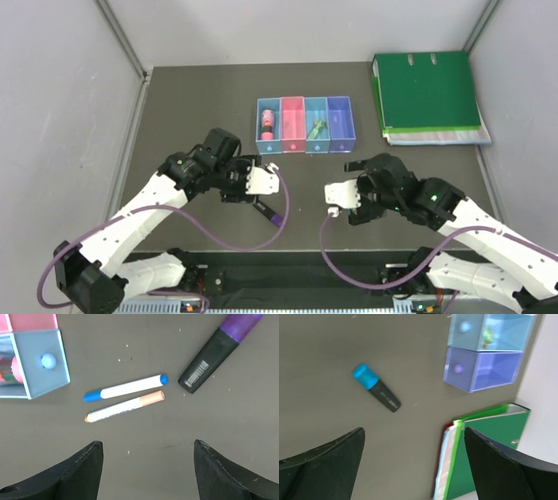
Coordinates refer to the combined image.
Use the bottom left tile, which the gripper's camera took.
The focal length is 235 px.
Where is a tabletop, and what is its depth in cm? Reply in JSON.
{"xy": [149, 320], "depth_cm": 27.0}
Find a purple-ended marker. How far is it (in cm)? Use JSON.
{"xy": [219, 349], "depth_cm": 23.9}
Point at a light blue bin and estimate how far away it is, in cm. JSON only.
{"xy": [49, 347], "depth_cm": 29.9}
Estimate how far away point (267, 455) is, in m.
0.272
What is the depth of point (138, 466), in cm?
34.2
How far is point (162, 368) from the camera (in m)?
0.283
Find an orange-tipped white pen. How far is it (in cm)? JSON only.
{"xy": [124, 407], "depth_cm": 31.1}
